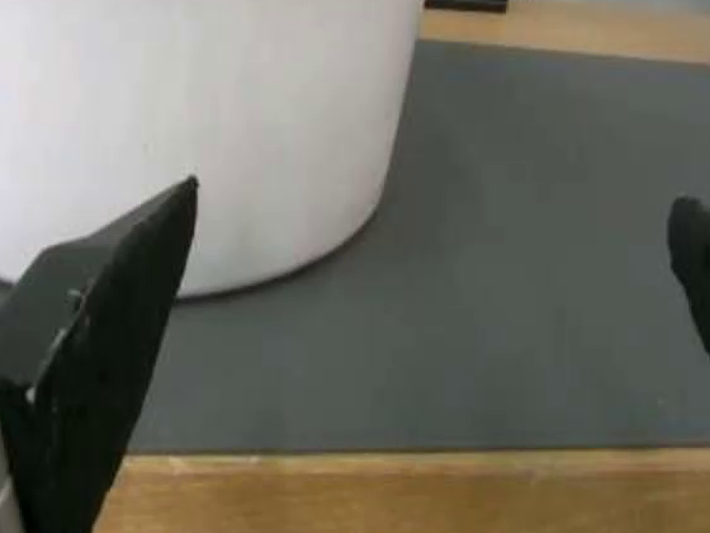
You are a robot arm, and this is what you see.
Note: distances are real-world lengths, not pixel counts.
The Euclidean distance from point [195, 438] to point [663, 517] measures 13 centimetres.
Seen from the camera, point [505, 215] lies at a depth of 27 centimetres.
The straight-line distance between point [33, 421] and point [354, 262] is 16 centimetres.
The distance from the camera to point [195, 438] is 17 centimetres.
